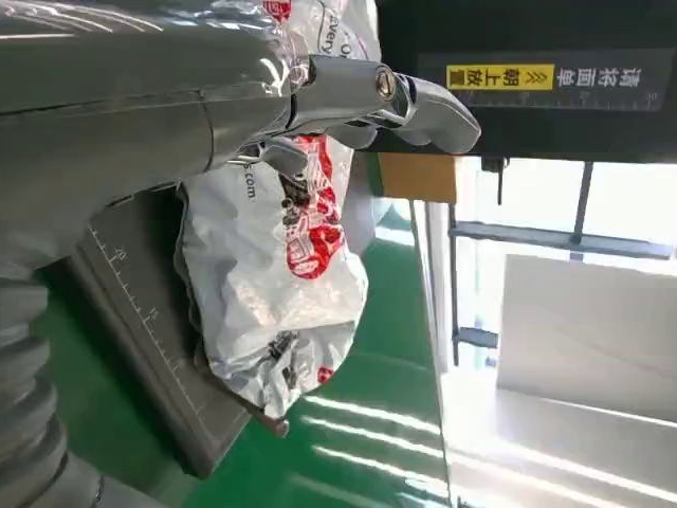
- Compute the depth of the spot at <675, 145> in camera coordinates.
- 0.358 meters
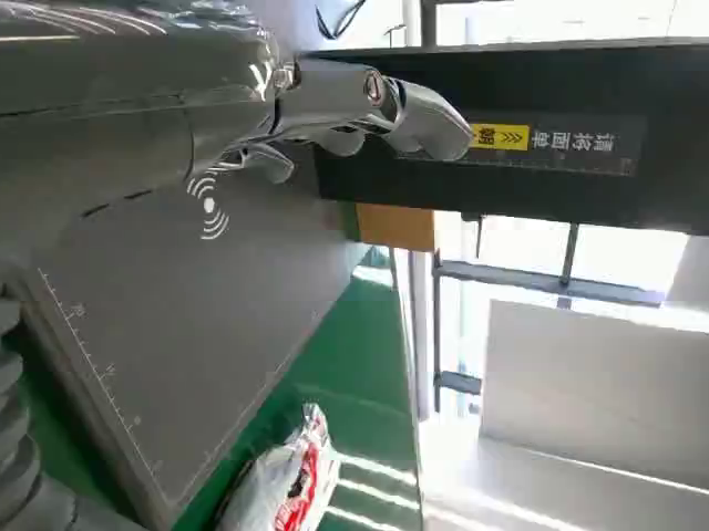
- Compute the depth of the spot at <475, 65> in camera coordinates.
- 0.399 meters
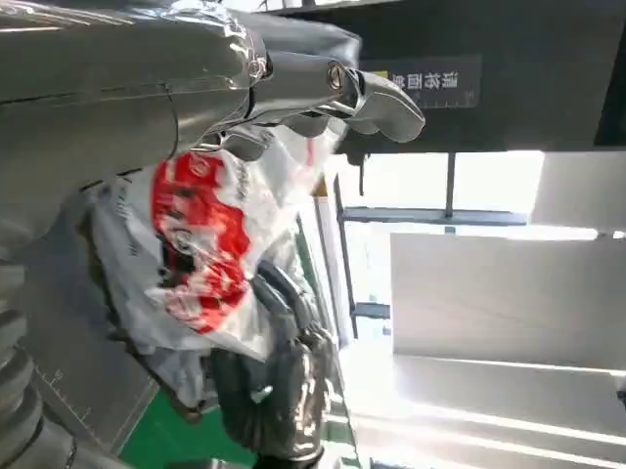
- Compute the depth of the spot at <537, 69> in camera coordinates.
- 0.366 meters
